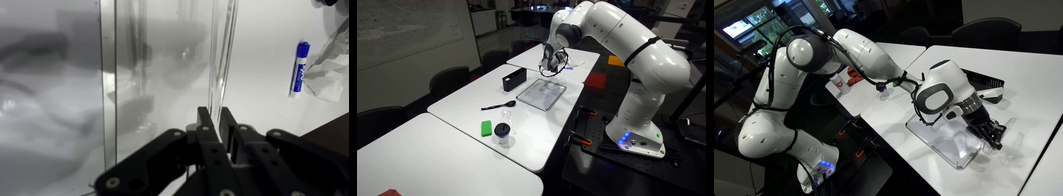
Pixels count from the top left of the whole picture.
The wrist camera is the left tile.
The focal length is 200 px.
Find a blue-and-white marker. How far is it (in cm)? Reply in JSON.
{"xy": [298, 70], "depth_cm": 39.8}
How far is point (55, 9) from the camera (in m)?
0.15
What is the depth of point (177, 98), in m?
0.26
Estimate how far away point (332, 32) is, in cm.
44.0
